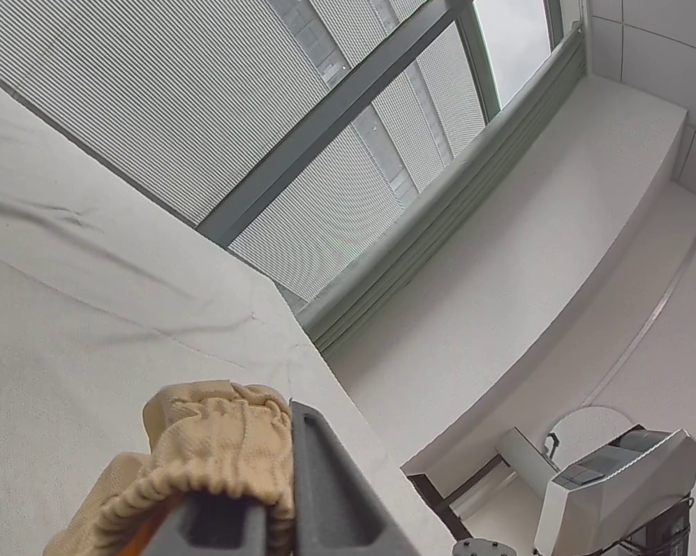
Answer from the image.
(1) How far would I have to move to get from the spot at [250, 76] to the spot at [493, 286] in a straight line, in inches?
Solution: About 65.1 inches.
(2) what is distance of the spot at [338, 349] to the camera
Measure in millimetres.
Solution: About 2155 millimetres.
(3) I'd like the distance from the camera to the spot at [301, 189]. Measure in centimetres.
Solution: About 149.7 centimetres.
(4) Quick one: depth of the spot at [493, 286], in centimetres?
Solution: About 202.9 centimetres.
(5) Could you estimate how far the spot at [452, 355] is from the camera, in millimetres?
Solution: About 1972 millimetres.
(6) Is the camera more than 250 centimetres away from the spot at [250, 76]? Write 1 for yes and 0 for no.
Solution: 0
